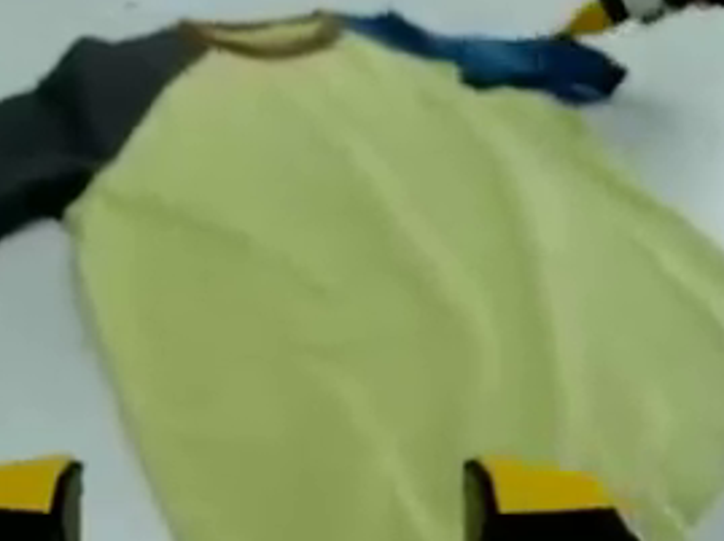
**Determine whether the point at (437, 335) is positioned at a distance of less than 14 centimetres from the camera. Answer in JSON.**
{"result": false}

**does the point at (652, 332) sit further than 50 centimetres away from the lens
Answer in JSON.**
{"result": false}

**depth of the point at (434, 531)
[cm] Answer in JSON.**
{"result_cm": 18.8}

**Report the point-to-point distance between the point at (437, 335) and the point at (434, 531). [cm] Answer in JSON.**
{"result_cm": 8.8}

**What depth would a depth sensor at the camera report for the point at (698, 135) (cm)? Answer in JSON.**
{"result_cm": 48.5}

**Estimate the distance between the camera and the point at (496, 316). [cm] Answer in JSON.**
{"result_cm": 26.4}

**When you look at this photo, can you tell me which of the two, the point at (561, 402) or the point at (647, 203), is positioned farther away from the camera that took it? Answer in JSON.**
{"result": "point at (647, 203)"}

